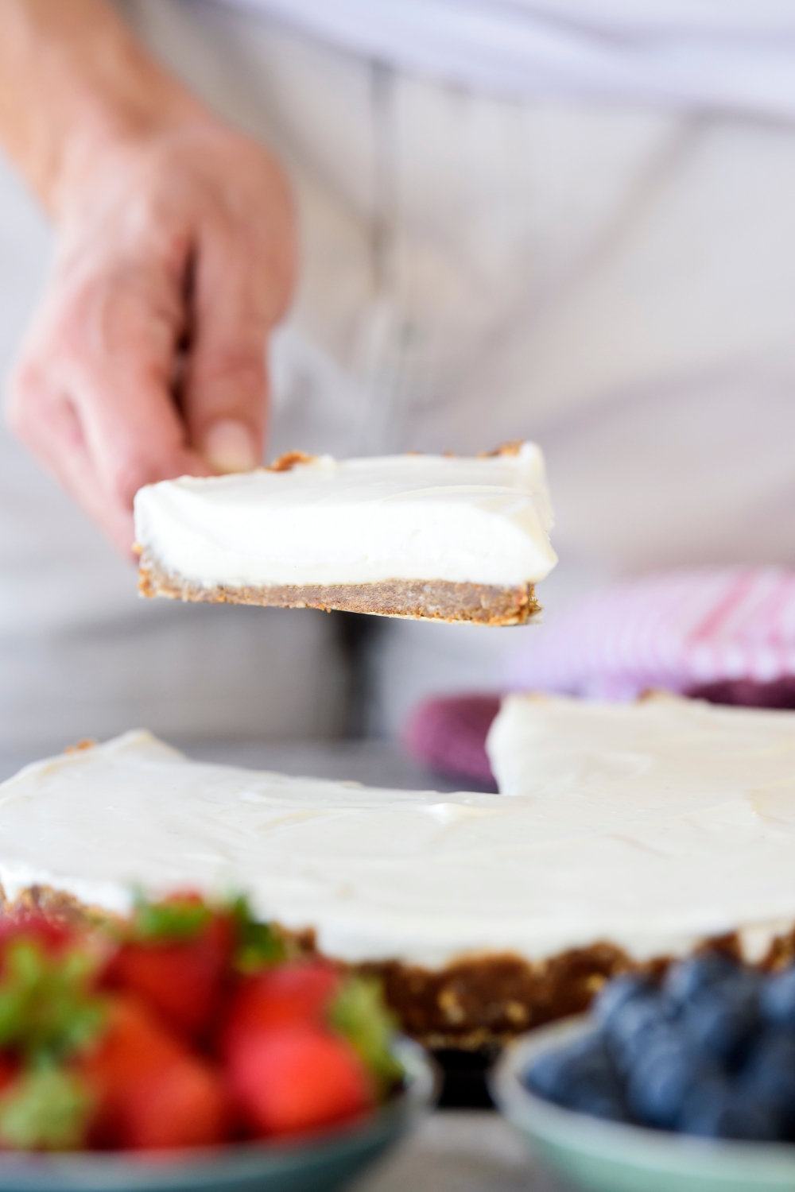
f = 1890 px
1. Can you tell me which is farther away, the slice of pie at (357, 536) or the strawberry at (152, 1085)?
It would be the slice of pie.
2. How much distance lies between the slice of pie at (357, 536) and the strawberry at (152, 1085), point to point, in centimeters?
My estimate is 22.7 centimeters.
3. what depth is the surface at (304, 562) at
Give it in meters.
Depth: 0.551 meters.
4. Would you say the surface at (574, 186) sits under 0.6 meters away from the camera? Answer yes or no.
No.
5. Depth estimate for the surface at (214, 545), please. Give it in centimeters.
Approximately 56.2 centimeters.
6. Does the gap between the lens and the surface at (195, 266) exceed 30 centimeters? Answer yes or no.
Yes.
